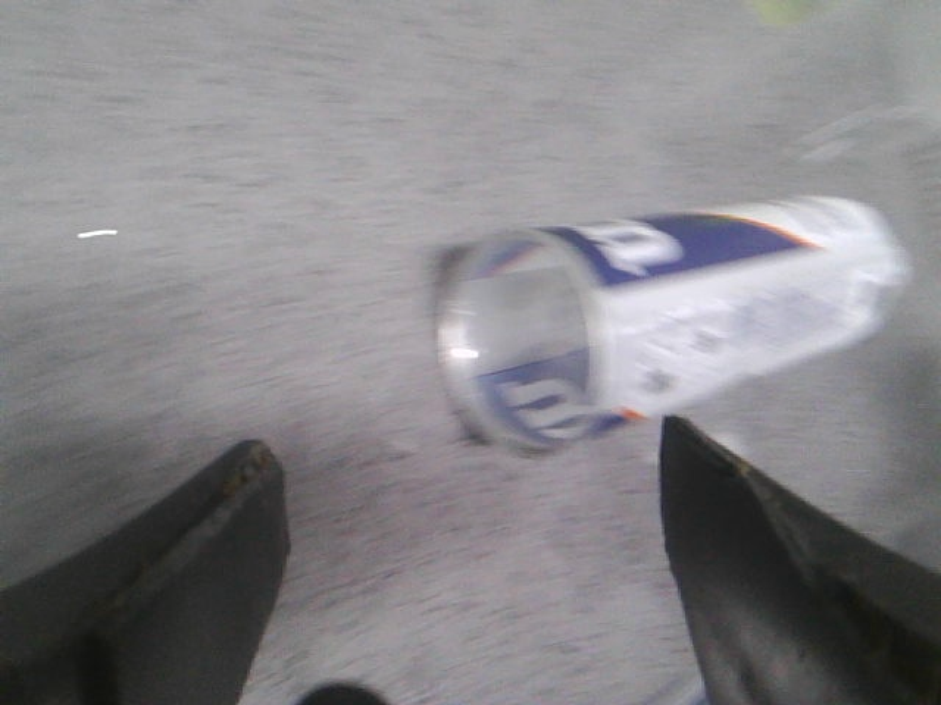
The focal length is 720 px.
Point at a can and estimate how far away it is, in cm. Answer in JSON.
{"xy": [638, 297], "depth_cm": 21.9}
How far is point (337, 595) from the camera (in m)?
0.217
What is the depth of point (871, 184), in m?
0.458
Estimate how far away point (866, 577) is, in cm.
7.1
